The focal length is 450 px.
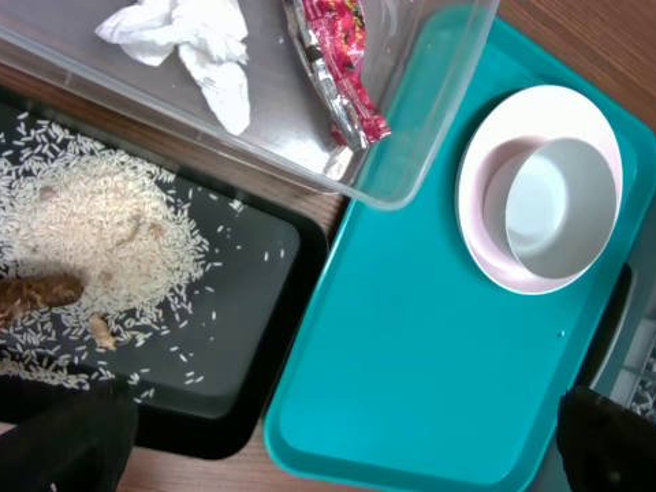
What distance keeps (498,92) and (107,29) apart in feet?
0.995

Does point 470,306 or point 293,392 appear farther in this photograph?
point 470,306

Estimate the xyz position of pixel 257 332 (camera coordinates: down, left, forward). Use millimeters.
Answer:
(68, 54, 348)

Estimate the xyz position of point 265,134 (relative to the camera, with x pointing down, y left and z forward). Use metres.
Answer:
(-0.081, 0.045, 0.326)

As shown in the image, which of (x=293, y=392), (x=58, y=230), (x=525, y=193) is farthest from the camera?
(x=525, y=193)

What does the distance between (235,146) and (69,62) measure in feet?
0.351

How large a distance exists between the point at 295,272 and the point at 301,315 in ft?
0.108

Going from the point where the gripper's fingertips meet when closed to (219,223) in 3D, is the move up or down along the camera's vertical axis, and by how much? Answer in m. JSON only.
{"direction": "up", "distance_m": 0.050}

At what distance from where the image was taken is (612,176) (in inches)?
15.46

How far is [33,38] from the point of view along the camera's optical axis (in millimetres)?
278

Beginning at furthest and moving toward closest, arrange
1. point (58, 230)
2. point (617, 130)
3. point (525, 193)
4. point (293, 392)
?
point (617, 130) → point (525, 193) → point (293, 392) → point (58, 230)

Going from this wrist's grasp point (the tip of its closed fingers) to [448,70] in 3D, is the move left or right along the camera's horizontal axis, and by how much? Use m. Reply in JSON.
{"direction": "right", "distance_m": 0.070}

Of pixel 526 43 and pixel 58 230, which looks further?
pixel 526 43

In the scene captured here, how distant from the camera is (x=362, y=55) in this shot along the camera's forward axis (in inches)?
12.29

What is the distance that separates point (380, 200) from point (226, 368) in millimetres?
182

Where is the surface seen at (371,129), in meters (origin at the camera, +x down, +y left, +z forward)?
(-0.080, -0.030, 0.304)

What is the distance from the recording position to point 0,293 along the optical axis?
280mm

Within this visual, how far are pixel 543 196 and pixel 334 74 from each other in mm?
236

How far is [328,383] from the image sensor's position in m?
0.373

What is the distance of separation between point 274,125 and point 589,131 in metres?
0.298

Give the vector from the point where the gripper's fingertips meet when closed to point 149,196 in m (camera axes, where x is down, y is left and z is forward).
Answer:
(-0.068, 0.125, 0.212)

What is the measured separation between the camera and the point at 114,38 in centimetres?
26.5

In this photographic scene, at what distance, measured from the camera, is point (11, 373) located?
300mm

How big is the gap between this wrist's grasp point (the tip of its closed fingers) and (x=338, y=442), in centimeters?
32.0

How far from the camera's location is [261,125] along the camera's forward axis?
1.061 feet

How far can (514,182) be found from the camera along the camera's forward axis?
0.359 metres

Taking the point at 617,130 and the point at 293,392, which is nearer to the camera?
the point at 293,392
